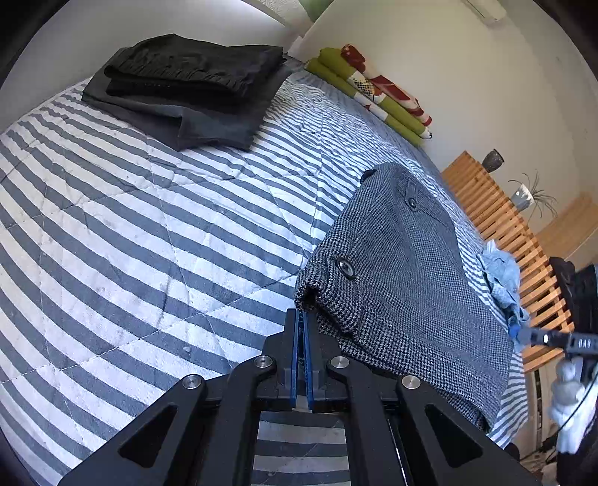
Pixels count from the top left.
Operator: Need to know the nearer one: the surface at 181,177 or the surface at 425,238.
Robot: surface at 181,177
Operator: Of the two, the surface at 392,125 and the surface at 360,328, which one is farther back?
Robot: surface at 392,125
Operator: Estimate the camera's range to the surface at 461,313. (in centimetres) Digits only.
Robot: 23.0
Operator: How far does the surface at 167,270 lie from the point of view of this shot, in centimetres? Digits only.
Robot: 15.1
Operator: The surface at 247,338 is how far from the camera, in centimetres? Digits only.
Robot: 15.4
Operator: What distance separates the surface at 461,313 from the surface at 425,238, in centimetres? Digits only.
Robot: 11.3
